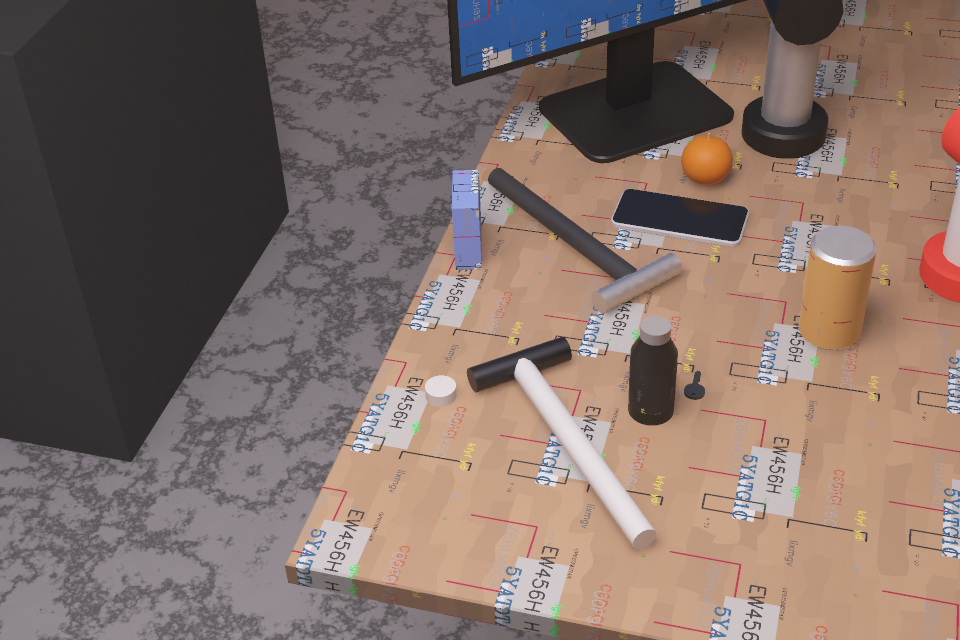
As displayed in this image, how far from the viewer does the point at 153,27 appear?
249.1 centimetres

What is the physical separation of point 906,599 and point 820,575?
0.250ft

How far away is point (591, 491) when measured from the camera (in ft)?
4.432

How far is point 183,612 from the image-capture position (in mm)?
2389

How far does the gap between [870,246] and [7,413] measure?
5.945ft

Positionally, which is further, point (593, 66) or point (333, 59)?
point (333, 59)

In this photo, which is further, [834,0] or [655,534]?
[834,0]

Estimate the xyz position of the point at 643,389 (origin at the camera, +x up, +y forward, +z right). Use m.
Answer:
(-0.069, 1.386, 0.162)

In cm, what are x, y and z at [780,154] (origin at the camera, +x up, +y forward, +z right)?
(20.8, 175.6, 37.7)

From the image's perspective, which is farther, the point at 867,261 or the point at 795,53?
the point at 795,53

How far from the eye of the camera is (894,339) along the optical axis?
149.9cm

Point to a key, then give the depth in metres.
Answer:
[695, 388], 1.449 metres

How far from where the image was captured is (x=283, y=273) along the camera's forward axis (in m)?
3.083

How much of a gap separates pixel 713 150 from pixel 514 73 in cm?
205.8

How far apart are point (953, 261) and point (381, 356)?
1518 millimetres

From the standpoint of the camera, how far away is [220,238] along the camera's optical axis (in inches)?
114.25

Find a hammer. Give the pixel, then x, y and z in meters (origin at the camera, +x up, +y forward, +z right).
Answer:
(590,247), at (0.083, 1.603, 0.127)

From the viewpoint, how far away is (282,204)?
10.515 ft

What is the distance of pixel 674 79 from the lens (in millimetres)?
1897
